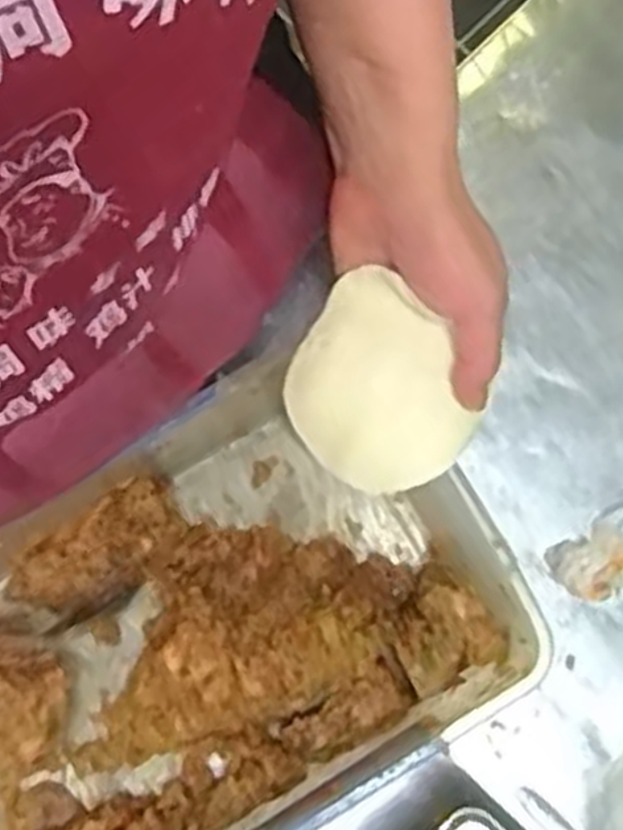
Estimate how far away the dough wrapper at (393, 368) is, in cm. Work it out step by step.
Opposite edges: (312, 324), (454, 464)
Physical span ≈ 9.4 cm
Span in pixels = √((454 − 312)² + (464 − 324)²) = 199 px
Focal length ≈ 1030 px
Distance from the camera = focal length × physical span / span in pixels = 1030 × 9.4 / 199 = 48.7 cm
